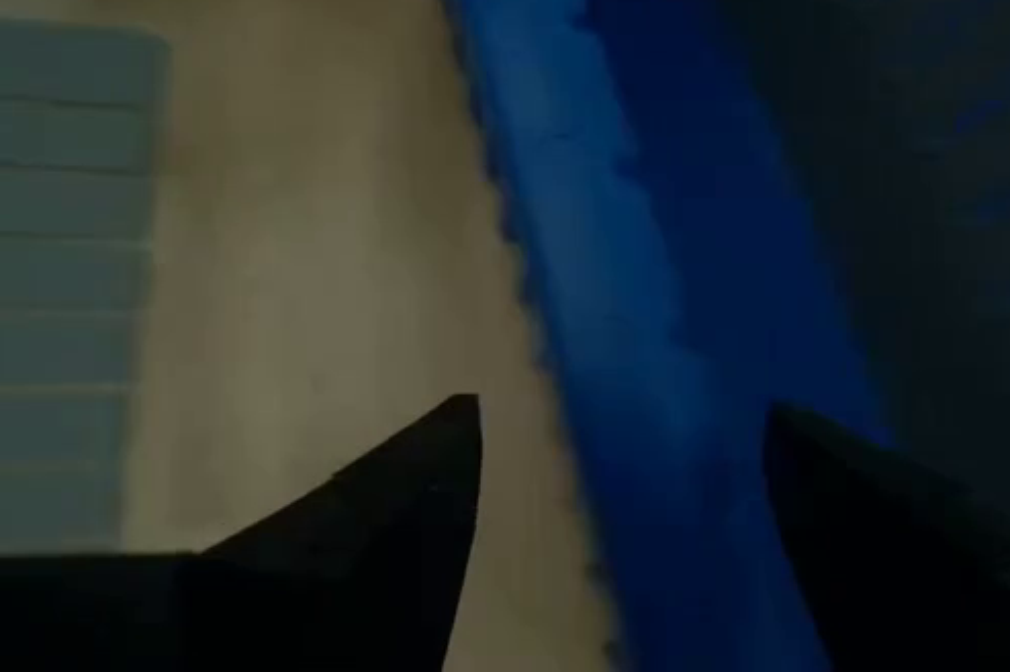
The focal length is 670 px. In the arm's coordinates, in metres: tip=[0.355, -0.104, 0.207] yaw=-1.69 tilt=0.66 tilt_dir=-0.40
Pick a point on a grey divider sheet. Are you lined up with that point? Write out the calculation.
Grey divider sheet: at (27, 97)
Spot straight below the gripper: (480, 467)
Offset right in the image ≈ -0.210 m
Offset up in the image ≈ 0.157 m
Image right, in the arm's axes = (cos(yaw), sin(yaw)) = (cos(-1.69), sin(-1.69)) = (-0.119, -0.993)
Image up, in the arm's axes = (-sin(yaw), cos(yaw)) = (0.993, -0.119)
Move = offset right × image right + offset up × image up = -0.210 × (-0.119, -0.993) + 0.157 × (0.993, -0.119) = (0.181, 0.190) m
Target = tip + move = (0.355, -0.104) + (0.181, 0.190) = (0.536, 0.086) m
Length of the move = √(0.181² + 0.190²) = 0.262 m
Lined up (within 0.02 m)? 0.262 ≥ 0.02, so no
